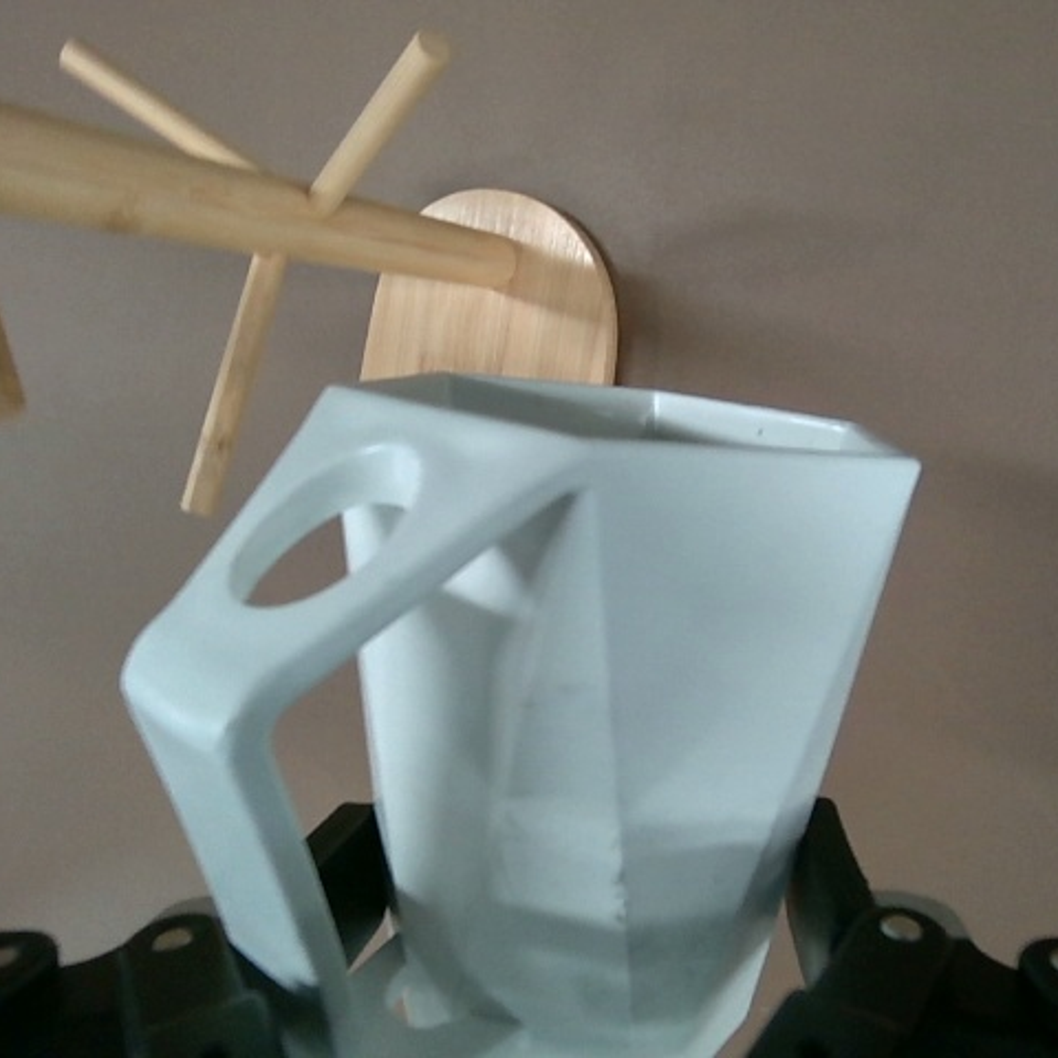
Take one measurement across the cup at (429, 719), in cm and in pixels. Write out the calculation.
True span ≈ 9.0 cm
Opposite edges: (124, 695), (829, 752)
Apparent span = √((829 − 124)² + (752 − 695)²) = 707 px
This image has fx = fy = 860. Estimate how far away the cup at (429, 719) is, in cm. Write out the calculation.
Depth = focal length × true span ÷ apparent span = 860 × 9.0 ÷ 707 = 10.9 cm
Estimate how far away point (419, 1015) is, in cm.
13.6
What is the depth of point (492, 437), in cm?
9.6
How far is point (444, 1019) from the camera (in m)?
0.135
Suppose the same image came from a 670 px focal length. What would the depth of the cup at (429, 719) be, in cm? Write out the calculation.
Depth = focal length × true span ÷ apparent span = 670 × 9.0 ÷ 707 = 8.5 cm
